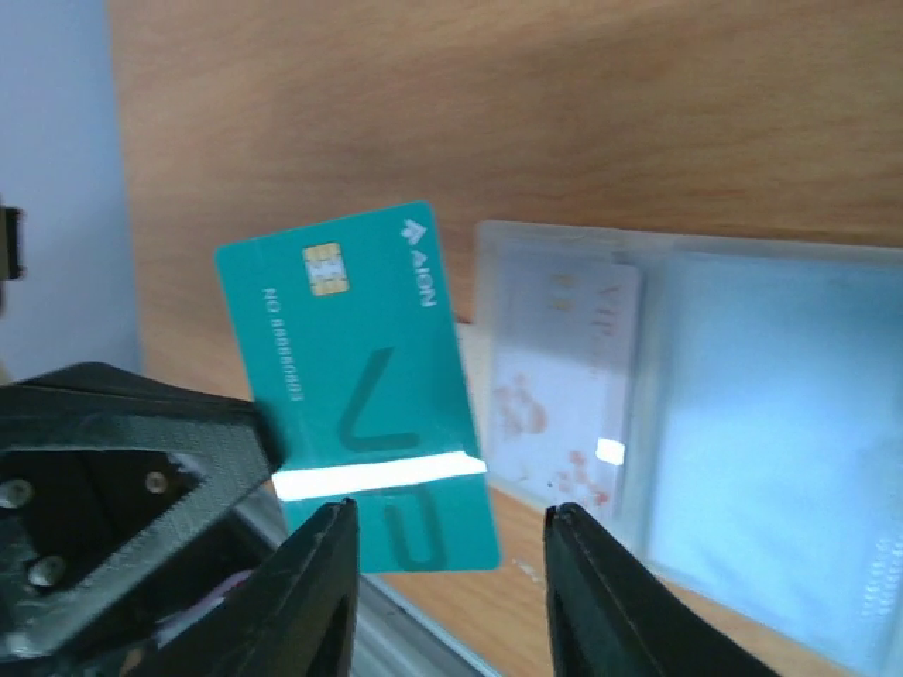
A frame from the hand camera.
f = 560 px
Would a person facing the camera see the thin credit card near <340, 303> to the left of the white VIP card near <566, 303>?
no
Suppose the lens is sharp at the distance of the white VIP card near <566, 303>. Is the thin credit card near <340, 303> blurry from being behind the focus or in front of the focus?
in front of the focus
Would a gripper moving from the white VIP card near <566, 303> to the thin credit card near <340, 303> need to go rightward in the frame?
no
